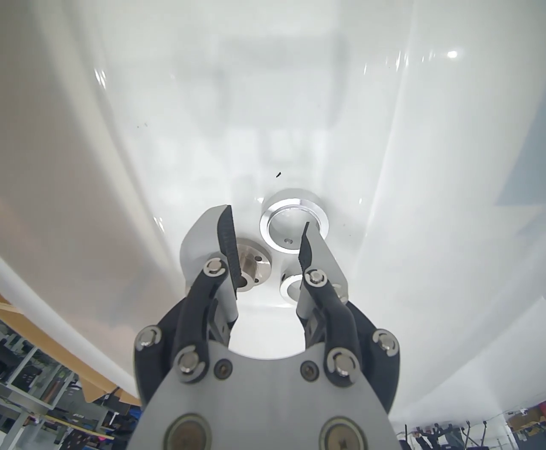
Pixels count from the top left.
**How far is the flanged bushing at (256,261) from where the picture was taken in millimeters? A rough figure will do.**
The depth of the flanged bushing at (256,261) is 177 millimeters.

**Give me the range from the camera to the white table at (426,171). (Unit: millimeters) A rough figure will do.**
The z-distance from the camera to the white table at (426,171) is 128 millimeters.

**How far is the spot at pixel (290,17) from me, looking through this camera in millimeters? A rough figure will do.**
The spot at pixel (290,17) is at a depth of 92 millimeters.

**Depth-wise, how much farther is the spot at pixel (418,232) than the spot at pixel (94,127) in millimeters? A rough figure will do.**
Seen from the camera, the spot at pixel (418,232) lies further off than the spot at pixel (94,127) by about 28 millimeters.

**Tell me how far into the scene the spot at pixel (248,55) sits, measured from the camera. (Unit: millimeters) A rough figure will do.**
The camera is separated from the spot at pixel (248,55) by 102 millimeters.

